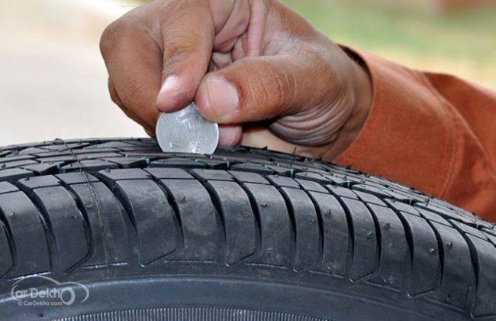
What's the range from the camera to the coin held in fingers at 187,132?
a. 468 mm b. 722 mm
a
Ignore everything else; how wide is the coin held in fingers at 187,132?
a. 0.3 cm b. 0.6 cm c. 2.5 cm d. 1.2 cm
c
